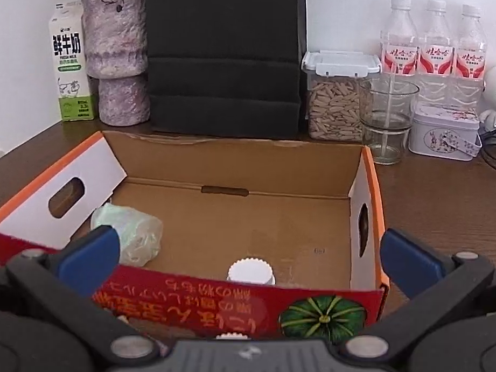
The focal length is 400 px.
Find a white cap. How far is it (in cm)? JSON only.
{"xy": [257, 272], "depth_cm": 33.1}
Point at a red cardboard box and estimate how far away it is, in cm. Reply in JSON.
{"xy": [299, 206], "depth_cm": 45.7}
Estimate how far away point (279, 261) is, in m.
0.368
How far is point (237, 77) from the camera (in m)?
0.626
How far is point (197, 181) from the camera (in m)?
0.497
